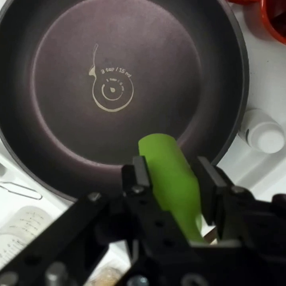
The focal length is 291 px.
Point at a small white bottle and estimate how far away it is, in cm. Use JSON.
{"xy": [263, 135], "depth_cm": 32.5}
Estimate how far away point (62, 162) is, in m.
0.431
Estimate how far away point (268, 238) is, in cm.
9.2
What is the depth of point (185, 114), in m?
0.393
